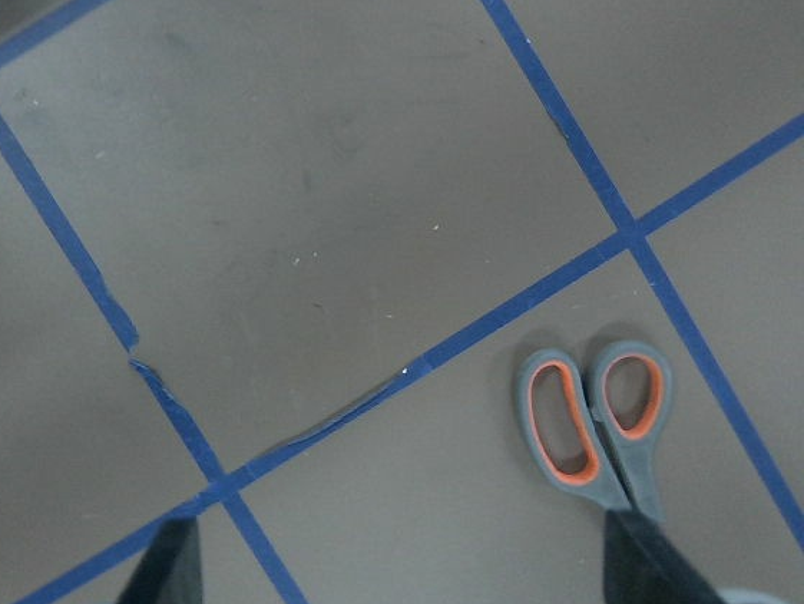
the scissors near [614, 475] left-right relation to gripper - Right.
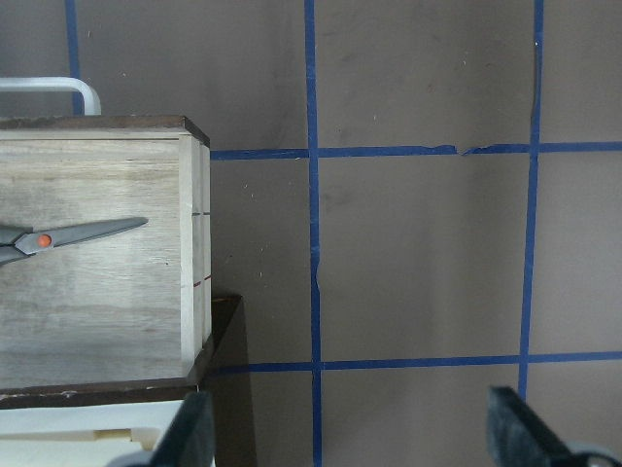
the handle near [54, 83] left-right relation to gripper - Left.
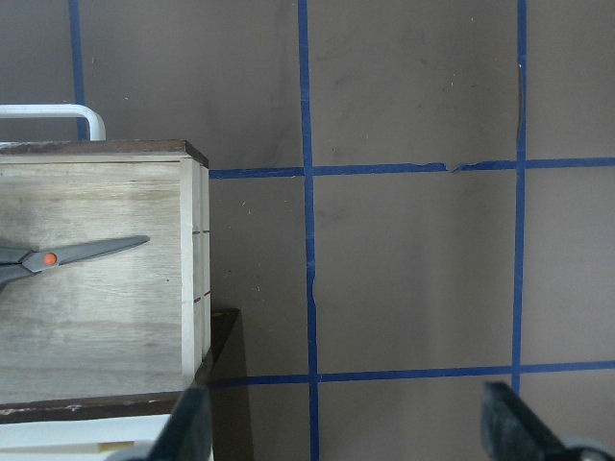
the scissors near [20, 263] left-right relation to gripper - Left.
